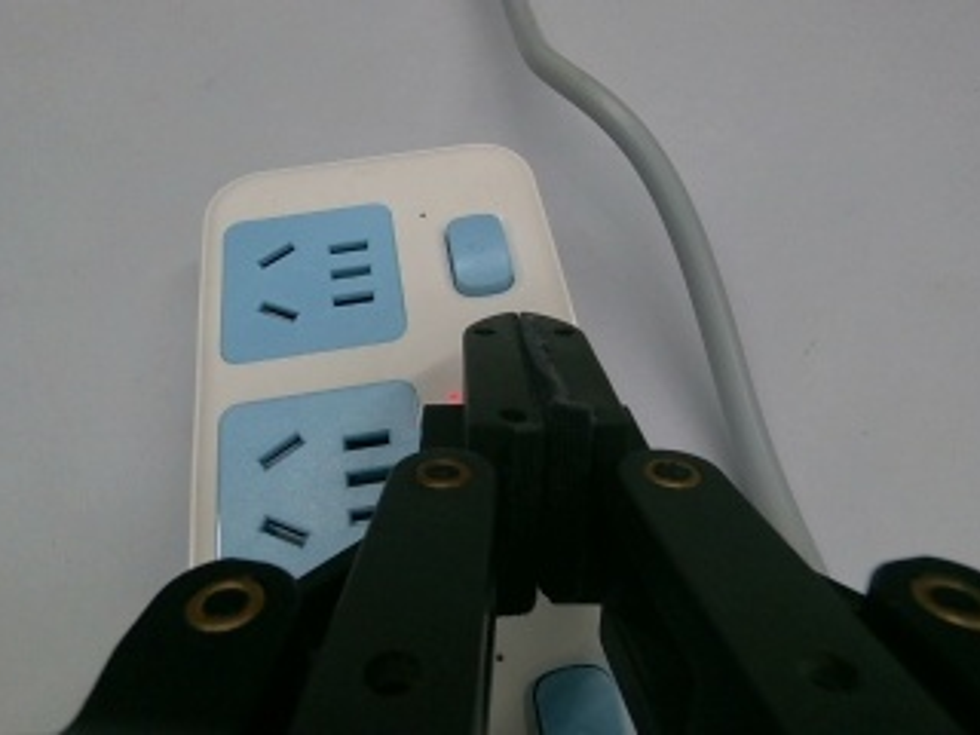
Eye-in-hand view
In the picture, is the strip at pixel 286,185 further left or further right than the blue switch at pixel 482,252?
A. left B. right
A
Can you tell me if the blue switch at pixel 482,252 is narrow enough for a gripper that opens to 0.026 m?
A. No B. Yes
B
